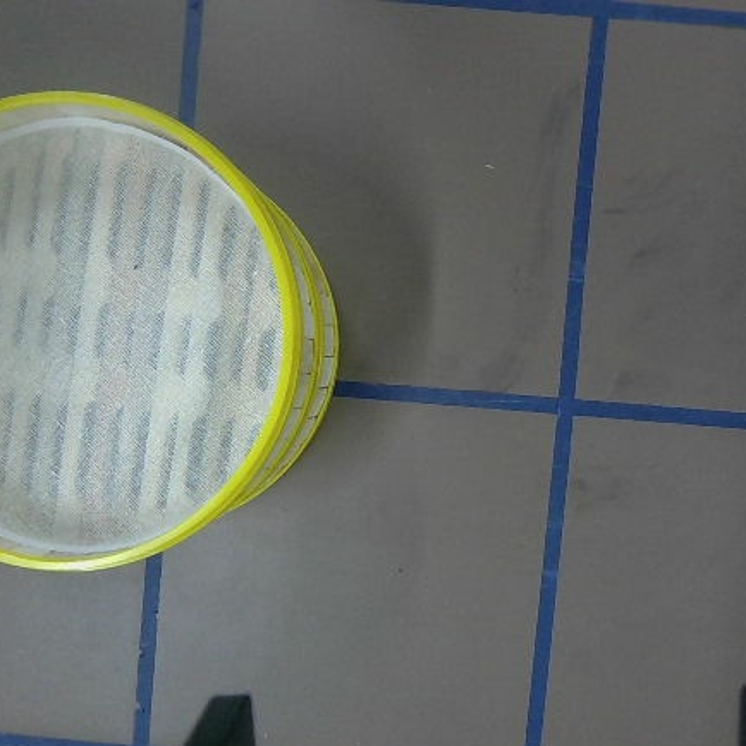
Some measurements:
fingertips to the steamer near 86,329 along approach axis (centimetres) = 25
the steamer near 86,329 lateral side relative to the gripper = left
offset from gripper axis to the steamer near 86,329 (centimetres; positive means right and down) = -19, -8
